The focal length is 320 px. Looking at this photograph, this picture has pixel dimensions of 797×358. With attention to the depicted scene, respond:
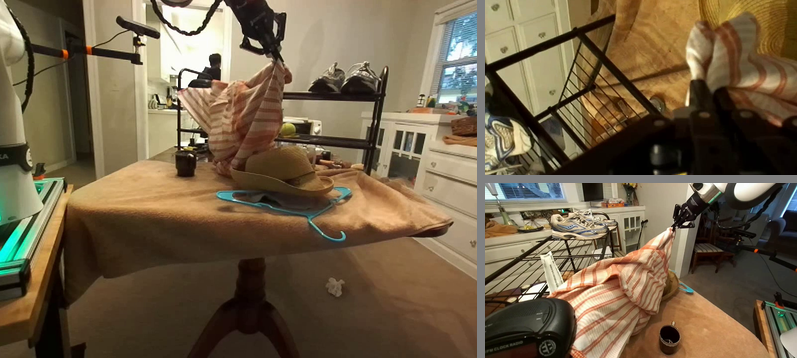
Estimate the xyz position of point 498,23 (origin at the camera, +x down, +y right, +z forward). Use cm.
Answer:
(-33.5, -74.1, 166.7)

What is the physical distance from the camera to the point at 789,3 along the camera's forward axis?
323 millimetres

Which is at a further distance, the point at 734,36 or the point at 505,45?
the point at 505,45

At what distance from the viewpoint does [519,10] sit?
1.726m

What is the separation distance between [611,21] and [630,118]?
0.903 feet

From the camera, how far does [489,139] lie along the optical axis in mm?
419

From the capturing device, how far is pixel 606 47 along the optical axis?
70.7 cm

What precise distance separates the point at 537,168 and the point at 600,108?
0.421 metres

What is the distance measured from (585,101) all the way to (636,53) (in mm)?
249

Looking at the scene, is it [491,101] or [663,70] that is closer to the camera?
[491,101]

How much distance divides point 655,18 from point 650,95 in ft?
0.605

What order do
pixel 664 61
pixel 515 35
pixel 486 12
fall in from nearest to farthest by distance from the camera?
pixel 664 61
pixel 486 12
pixel 515 35

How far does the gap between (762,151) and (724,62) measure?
7.5 cm

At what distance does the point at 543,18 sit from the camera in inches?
73.60

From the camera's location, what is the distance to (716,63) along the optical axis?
166 mm

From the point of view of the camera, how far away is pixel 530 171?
0.429m

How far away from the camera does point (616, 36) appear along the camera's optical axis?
26.36 inches

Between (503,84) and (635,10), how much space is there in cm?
29.8

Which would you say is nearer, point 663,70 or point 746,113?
point 746,113

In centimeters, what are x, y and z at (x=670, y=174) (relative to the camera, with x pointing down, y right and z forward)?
(3.4, 1.1, 12.6)

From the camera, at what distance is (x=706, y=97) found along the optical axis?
14.5cm

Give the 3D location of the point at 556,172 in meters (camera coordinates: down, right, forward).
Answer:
(0.025, -0.025, 0.096)

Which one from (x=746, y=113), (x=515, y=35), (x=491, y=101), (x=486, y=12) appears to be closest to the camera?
(x=746, y=113)
